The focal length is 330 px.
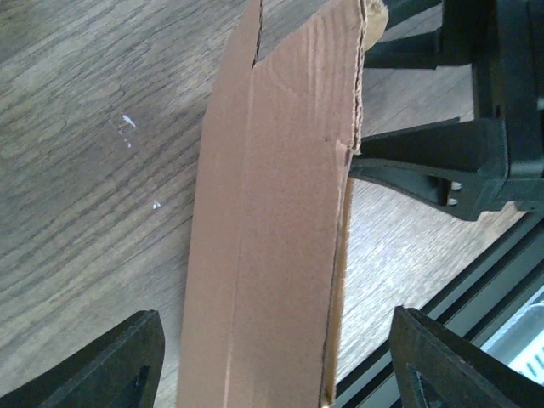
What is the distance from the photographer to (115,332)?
0.248ft

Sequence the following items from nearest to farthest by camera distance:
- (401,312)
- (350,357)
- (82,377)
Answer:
(82,377)
(401,312)
(350,357)

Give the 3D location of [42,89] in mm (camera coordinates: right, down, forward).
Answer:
(-162, -82, 229)

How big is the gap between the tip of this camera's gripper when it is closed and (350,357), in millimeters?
207

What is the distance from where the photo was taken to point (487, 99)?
154mm

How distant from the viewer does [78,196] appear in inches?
9.17

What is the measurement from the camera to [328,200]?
0.304 feet

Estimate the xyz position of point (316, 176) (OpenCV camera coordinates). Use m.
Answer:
(0.012, -0.009, 0.097)

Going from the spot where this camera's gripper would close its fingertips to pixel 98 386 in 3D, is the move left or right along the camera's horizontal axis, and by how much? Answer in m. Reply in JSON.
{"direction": "left", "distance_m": 0.034}

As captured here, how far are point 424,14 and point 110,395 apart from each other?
0.341 metres

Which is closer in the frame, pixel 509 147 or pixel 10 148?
pixel 509 147

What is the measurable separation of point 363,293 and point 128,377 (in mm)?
228

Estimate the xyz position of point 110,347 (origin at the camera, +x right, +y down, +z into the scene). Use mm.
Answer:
(-34, 29, 68)

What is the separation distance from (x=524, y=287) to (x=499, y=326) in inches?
1.72

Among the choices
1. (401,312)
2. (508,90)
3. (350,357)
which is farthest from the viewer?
(350,357)

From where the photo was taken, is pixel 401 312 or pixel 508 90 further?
pixel 508 90

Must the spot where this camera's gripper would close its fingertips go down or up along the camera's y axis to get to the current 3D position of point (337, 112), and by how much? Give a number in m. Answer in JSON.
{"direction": "up", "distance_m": 0.062}

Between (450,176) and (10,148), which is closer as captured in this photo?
(450,176)

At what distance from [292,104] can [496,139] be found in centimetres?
6.7

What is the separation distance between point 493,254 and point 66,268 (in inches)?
13.72

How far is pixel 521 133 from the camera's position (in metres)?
0.104

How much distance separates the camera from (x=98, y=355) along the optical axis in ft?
0.212

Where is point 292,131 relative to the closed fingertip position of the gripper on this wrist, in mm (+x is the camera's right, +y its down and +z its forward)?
(5, -59, 14)

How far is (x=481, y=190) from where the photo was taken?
119mm

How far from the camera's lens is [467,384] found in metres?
0.058

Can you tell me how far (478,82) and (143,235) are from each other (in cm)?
22.6

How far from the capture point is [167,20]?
0.245 m
